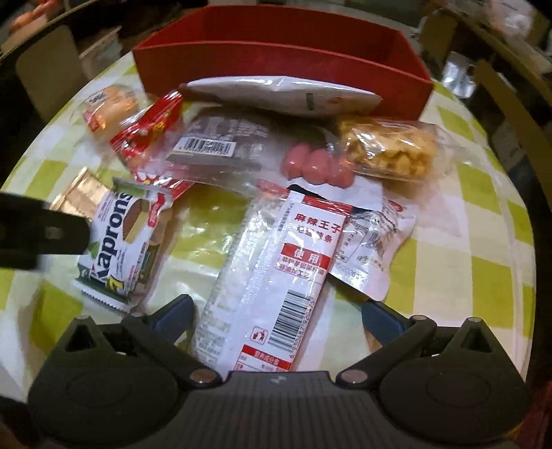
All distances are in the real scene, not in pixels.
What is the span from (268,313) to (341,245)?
0.056 m

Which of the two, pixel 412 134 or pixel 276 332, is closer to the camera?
pixel 276 332

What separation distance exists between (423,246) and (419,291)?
35mm

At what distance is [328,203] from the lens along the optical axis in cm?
15.7

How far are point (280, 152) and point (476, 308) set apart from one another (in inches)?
7.40

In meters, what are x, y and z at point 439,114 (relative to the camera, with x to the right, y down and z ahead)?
(0.206, -0.161, 0.252)

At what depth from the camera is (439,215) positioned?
0.181 meters

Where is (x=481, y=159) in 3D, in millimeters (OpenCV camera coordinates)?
(239, -96, 222)

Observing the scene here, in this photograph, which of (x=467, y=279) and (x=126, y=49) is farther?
(x=126, y=49)

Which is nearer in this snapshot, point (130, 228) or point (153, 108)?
point (130, 228)

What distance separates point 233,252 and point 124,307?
0.266 feet

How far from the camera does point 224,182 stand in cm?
15.7

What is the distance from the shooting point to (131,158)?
0.178 metres

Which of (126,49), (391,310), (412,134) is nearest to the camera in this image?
(391,310)

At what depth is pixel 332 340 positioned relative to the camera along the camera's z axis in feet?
0.464

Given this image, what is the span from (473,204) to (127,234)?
28.6 cm

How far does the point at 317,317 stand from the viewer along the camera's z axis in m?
0.147

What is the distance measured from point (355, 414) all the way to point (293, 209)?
4.83 inches

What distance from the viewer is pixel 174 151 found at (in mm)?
150

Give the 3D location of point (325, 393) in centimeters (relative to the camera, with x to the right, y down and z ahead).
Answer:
(1.1, 3.5, 5.0)

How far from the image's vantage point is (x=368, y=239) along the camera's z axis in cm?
15.0

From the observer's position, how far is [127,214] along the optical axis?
14.9 centimetres

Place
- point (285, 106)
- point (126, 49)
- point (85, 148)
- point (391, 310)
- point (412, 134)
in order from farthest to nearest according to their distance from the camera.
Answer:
point (126, 49) → point (85, 148) → point (285, 106) → point (412, 134) → point (391, 310)
